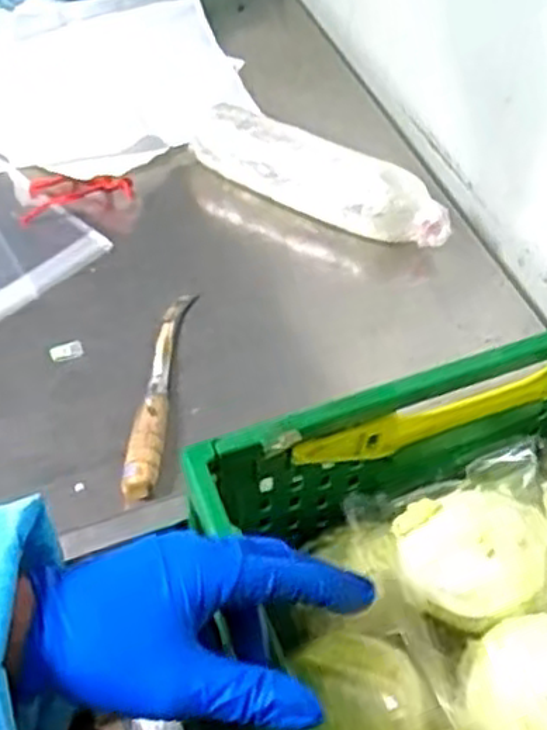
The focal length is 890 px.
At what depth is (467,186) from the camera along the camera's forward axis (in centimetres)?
86.4

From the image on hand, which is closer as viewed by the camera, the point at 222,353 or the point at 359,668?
the point at 359,668

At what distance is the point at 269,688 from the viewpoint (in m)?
0.370

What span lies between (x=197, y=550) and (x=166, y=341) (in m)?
0.377

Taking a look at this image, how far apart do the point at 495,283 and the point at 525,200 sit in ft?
0.285

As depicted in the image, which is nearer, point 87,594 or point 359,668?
point 87,594

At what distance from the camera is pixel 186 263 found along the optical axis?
808 millimetres

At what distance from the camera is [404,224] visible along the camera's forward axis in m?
0.794

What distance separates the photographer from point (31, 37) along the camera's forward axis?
38.40 inches

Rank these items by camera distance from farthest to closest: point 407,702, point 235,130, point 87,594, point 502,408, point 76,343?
point 235,130 → point 76,343 → point 502,408 → point 407,702 → point 87,594

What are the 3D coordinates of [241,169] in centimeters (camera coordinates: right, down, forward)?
(-3.1, -18.7, 83.9)

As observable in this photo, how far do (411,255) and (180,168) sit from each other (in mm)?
249

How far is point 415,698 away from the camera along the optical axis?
486mm

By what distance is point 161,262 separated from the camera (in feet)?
2.655

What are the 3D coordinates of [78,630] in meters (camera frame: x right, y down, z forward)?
(-0.074, 0.100, 0.353)

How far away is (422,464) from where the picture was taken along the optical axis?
63.0cm

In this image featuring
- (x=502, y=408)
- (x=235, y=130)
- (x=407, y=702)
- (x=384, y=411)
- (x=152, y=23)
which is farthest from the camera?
(x=152, y=23)

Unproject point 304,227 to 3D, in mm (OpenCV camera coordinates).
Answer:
(30, -134, 856)

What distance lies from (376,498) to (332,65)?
581mm

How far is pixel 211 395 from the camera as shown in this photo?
0.728m

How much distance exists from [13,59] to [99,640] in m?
0.792

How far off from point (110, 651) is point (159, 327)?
431 mm

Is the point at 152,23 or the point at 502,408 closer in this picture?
the point at 502,408
